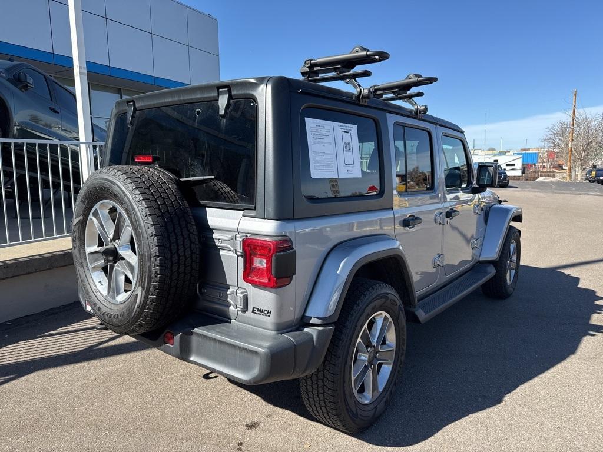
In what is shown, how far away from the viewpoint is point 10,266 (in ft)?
13.7

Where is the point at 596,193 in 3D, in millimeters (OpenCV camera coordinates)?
(15487, -1714, 23000)

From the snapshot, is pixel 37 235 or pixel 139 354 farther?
pixel 37 235

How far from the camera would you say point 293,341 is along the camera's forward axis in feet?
7.47

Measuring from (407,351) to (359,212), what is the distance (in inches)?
65.5

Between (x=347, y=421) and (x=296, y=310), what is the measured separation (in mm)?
762

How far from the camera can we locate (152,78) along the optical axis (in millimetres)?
13617

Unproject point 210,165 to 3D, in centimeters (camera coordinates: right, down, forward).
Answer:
(-54, -36, 261)

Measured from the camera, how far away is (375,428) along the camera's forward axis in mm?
2770

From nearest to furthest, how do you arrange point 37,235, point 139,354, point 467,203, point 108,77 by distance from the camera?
point 139,354, point 467,203, point 37,235, point 108,77

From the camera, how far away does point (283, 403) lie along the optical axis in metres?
3.03

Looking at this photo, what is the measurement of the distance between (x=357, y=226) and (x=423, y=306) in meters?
1.15

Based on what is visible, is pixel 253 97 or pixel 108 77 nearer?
pixel 253 97

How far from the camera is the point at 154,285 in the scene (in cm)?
228

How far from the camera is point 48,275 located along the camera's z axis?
4633mm

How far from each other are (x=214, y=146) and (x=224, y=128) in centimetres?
13

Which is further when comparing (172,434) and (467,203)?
(467,203)

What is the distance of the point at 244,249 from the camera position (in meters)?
2.34

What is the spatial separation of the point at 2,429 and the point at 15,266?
77.5 inches

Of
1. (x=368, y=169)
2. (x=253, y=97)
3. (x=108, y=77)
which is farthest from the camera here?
(x=108, y=77)

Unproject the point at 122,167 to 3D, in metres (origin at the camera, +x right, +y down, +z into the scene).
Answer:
(-1.06, -0.35, 2.59)

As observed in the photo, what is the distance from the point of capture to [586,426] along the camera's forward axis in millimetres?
2762

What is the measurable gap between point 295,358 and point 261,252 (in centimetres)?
58
